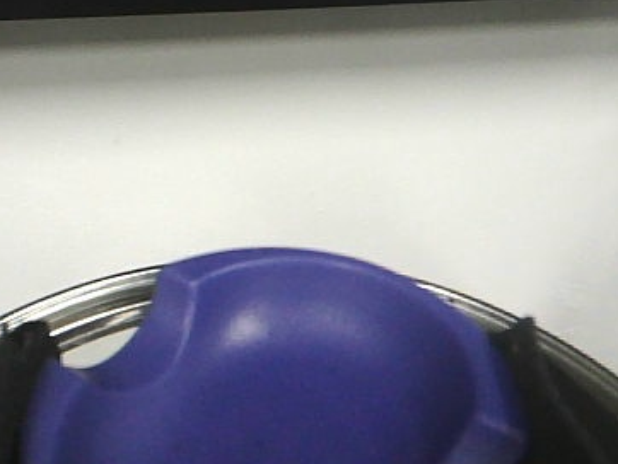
So is the point at (396, 309) further from the camera than 21 cm, would you say?
no
So how far away from us is the point at (347, 16) in this picture? Answer in a sentence.
In camera coordinates, the point at (347, 16) has a depth of 42.1 cm.
Estimate the real-world distance between the point at (396, 309) and the point at (159, 307). Answer in a sentence.
As the crow flies, the point at (396, 309) to the point at (159, 307) is 3.2 cm.
